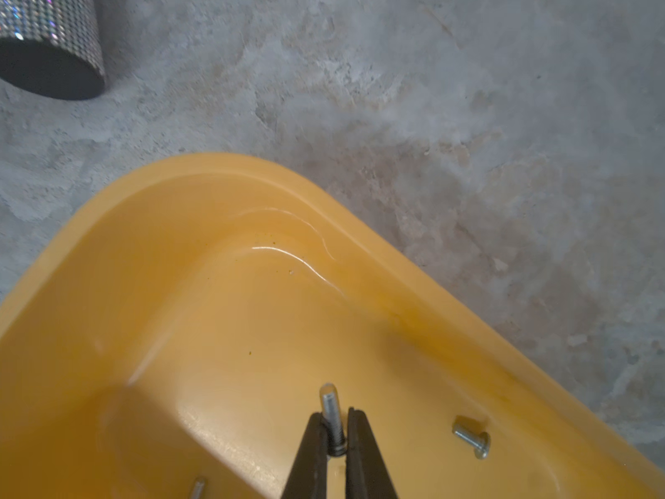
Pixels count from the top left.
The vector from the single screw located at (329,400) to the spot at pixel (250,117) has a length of 13.2 cm.
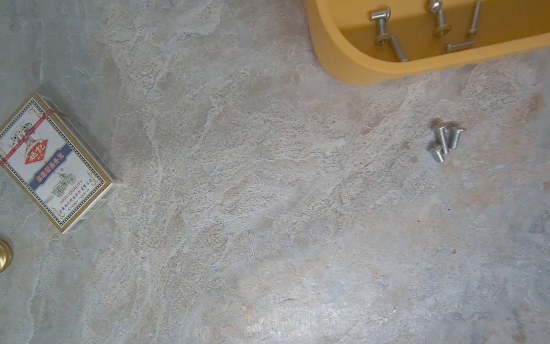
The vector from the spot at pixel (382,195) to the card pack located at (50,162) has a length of 26.2 cm.
